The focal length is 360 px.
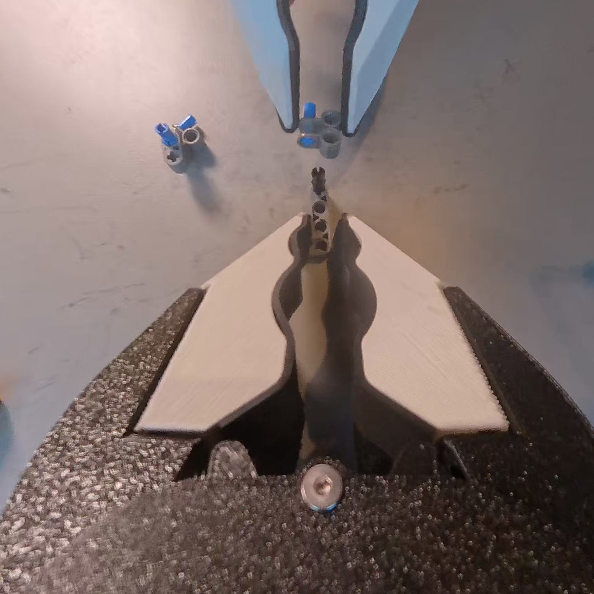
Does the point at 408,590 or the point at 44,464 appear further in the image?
the point at 44,464

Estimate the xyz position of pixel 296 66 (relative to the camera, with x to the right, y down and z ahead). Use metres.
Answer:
(0.000, -0.073, 0.107)

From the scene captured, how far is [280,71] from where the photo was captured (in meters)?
0.109

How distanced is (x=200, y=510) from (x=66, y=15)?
0.230 metres

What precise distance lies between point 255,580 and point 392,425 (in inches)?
1.35

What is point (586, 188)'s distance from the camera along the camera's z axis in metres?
0.144

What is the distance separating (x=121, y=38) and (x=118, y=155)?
0.207 ft

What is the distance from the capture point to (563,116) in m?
0.148

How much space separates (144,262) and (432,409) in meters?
0.131

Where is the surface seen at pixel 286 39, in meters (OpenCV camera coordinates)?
(-0.003, -0.078, 0.101)

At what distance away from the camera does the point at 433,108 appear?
154 mm

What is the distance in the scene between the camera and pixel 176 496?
56mm

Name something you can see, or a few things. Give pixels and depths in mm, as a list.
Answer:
- connector [320, 135]: 123 mm
- short black pin [317, 175]: 147 mm

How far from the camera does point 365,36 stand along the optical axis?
9.8 centimetres

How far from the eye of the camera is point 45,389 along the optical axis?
0.511 feet

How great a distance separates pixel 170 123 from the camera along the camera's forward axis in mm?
165
